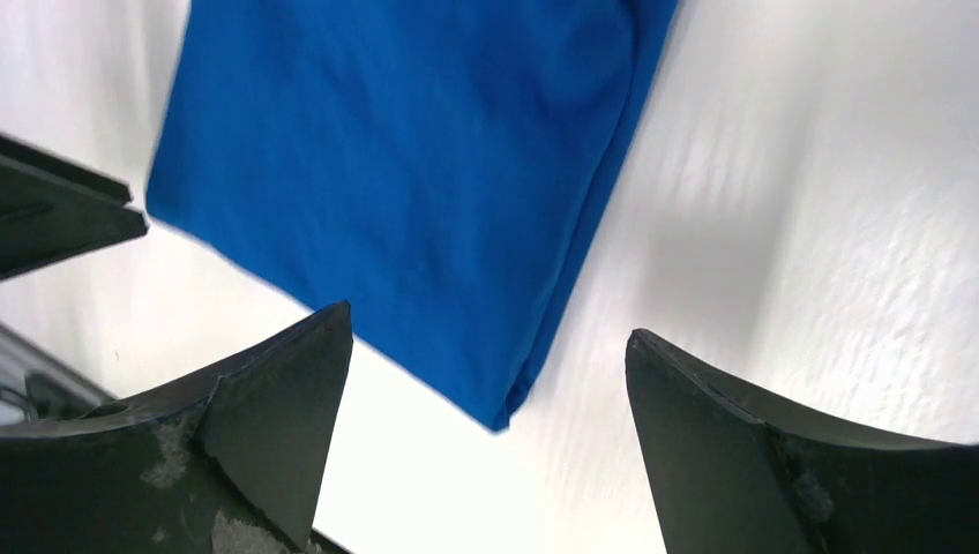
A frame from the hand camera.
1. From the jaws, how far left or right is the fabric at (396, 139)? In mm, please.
Left 41 mm.
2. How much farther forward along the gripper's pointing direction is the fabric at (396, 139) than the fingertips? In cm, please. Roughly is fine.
Approx. 11 cm.
